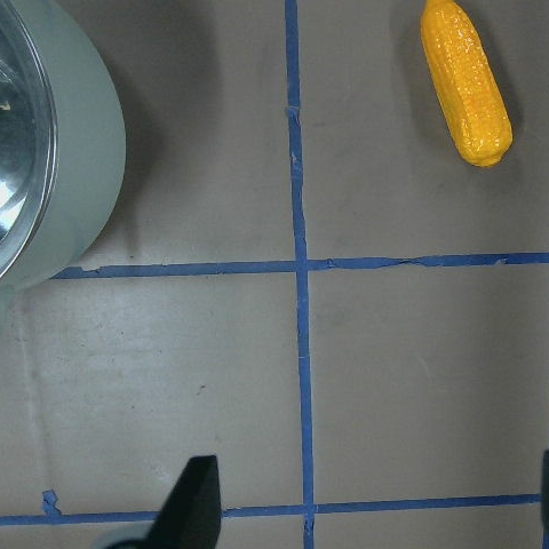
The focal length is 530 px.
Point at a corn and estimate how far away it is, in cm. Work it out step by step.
Location: (474, 108)
Opposite edges: (435, 91), (490, 72)
Apparent span = √((490 - 435)² + (91 - 72)²) = 58 px
True span ≈ 4.4 cm
Depth = focal length × true span / apparent span = 530 × 4.4 / 58 = 40.2 cm
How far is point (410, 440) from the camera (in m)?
0.500
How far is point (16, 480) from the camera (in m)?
0.493
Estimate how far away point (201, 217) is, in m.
0.454
